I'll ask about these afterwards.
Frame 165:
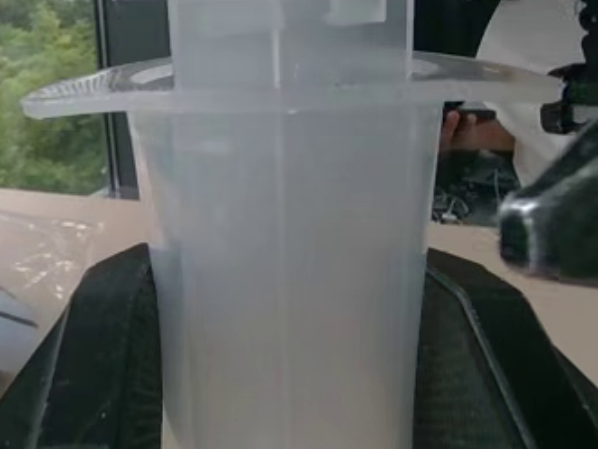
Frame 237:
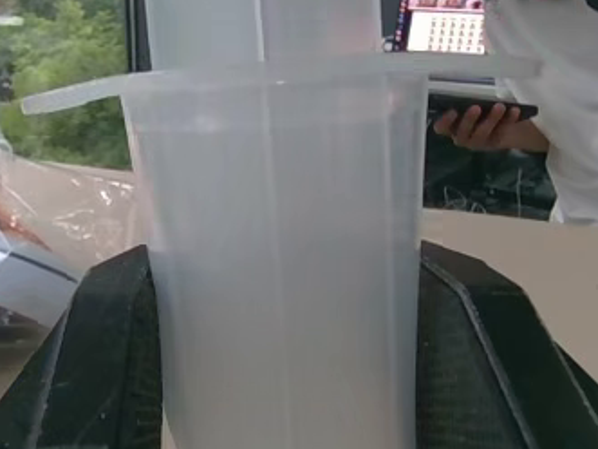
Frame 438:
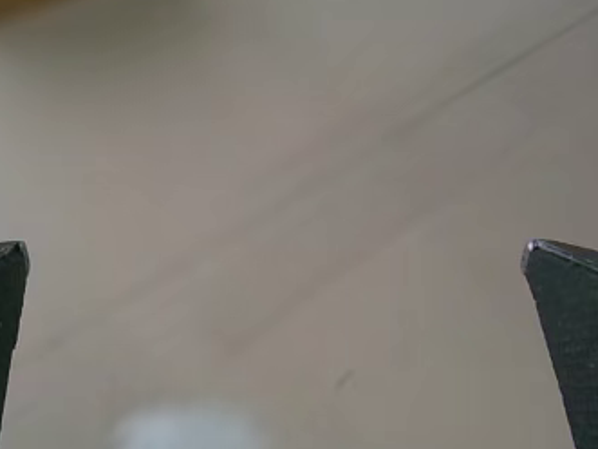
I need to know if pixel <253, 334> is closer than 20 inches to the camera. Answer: yes
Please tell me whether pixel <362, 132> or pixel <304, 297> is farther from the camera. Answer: pixel <362, 132>
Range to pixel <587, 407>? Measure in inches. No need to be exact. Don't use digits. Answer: four inches
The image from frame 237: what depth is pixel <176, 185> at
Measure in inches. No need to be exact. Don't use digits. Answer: three inches
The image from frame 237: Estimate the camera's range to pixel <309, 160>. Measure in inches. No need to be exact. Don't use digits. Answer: three inches
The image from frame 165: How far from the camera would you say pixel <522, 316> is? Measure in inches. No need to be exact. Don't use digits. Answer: three inches
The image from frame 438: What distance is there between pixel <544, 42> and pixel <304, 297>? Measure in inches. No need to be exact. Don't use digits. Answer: seven inches
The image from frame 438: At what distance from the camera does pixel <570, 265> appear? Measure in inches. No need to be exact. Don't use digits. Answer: four inches
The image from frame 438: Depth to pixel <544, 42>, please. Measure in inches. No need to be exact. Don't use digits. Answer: thirteen inches
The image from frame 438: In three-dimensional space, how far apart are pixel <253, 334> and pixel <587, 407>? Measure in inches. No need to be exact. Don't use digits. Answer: six inches
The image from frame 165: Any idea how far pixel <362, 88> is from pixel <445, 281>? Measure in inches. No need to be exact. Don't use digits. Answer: one inch
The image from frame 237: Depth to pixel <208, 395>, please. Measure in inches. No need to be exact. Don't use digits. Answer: three inches
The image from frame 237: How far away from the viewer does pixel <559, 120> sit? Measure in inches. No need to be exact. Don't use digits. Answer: forty inches
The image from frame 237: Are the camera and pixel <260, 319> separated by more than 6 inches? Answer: no
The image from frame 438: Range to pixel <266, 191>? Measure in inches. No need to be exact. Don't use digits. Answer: eleven inches
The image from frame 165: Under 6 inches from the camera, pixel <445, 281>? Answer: yes
